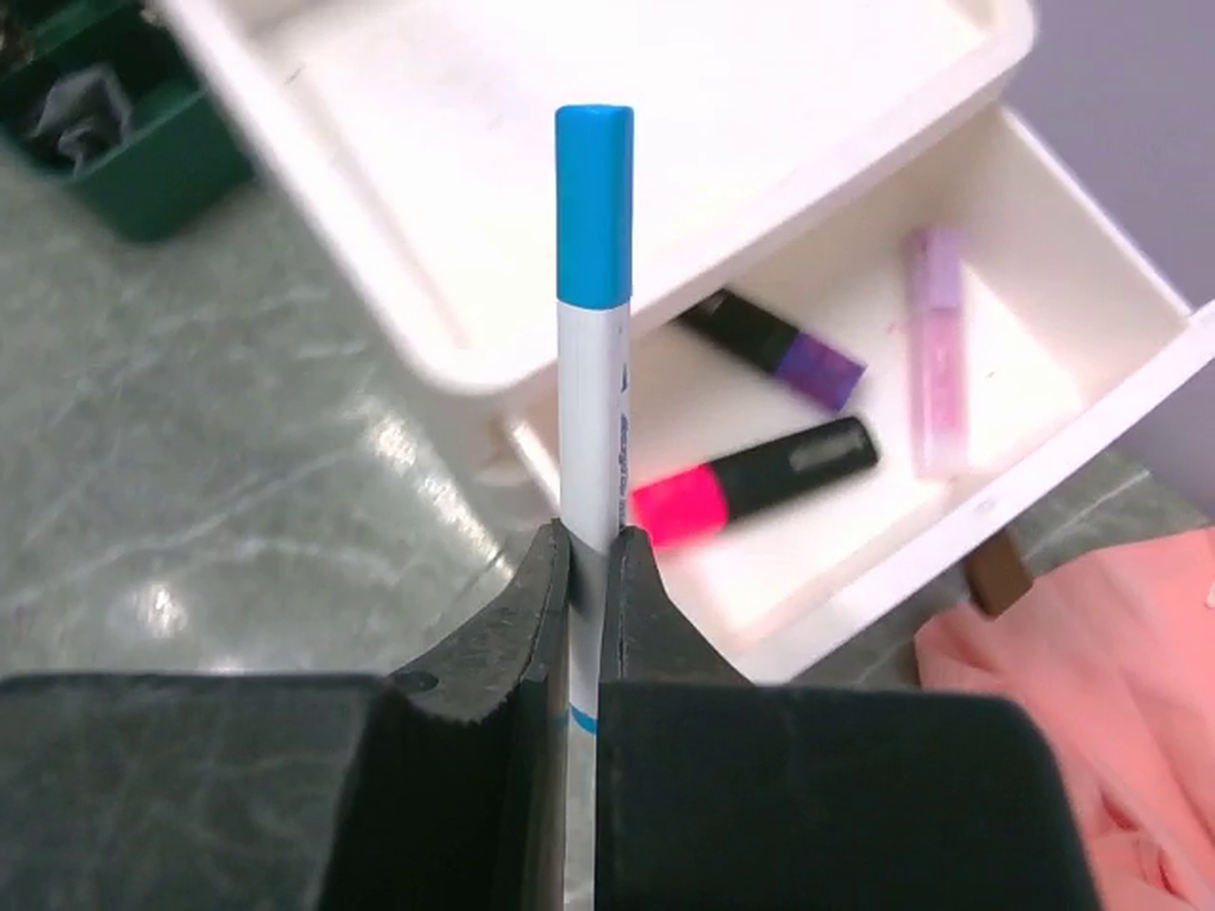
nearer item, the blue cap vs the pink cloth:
the blue cap
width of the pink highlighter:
2.3 cm
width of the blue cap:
1.1 cm
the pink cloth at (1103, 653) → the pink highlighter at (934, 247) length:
27.4 cm
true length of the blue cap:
2.8 cm
